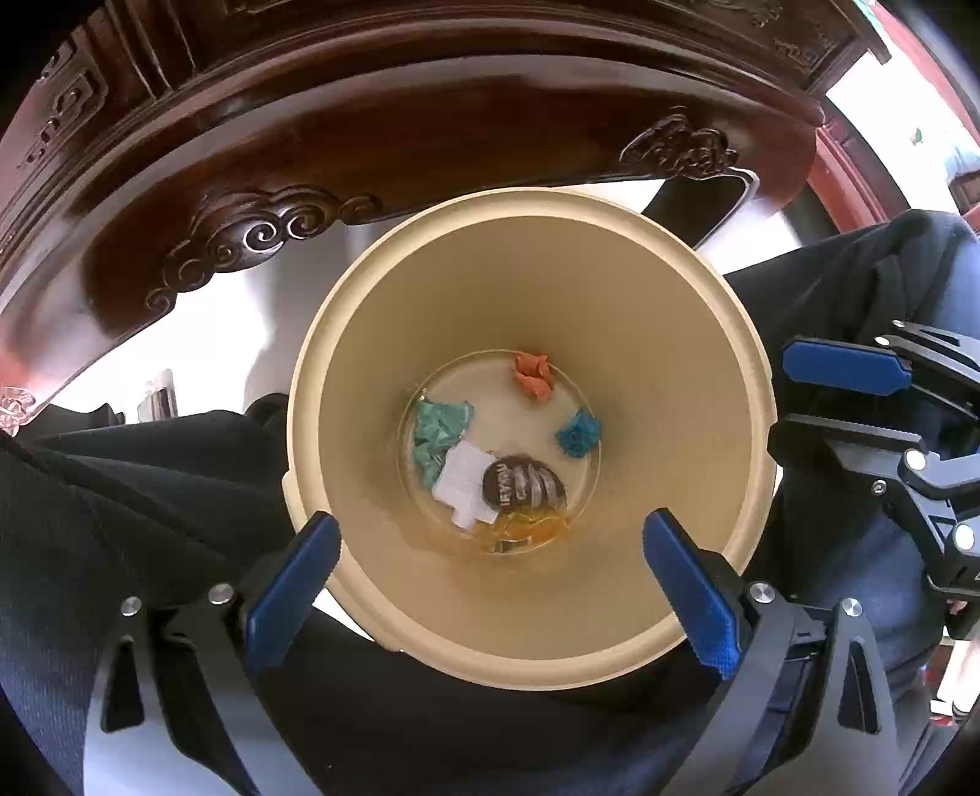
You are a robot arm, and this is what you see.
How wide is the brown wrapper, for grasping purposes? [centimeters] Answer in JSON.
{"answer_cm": 6.0}
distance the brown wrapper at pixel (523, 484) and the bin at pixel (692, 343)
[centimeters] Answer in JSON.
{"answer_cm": 21.7}
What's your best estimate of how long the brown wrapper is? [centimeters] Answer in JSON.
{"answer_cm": 8.4}
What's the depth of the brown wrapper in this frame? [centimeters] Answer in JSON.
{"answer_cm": 38.1}
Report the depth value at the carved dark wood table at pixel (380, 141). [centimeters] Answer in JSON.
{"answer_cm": 13.8}
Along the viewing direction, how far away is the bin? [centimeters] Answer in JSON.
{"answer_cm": 24.5}
